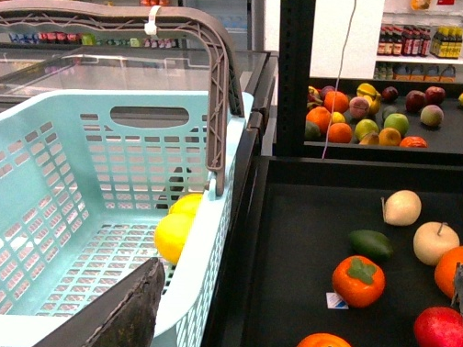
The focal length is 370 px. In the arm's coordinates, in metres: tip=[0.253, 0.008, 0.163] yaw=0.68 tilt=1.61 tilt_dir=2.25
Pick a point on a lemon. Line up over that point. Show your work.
Lemon: at (174, 236)
Going straight down, the gripper lands: below the picture
Error right in the picture ≈ -0.122 m
Error up in the picture ≈ 0.280 m
Picture right, in the arm's axes = (cos(yaw), sin(yaw)) = (cos(0.68), sin(0.68)) = (0.778, 0.629)
Picture up, in the arm's axes = (-sin(yaw), cos(yaw)) = (-0.629, 0.778)
Move = error right · picture right + error up · picture up = -0.122 · (0.778, 0.629) + 0.280 · (-0.629, 0.778) = (-0.271, 0.141) m
Goal = tip + move = (0.253, 0.008) + (-0.271, 0.141) = (-0.018, 0.149) m
Length of the move = √((-0.271)² + 0.141²) = 0.305 m
Already lined up (within 0.02 m)? 0.305 ≥ 0.02, so no
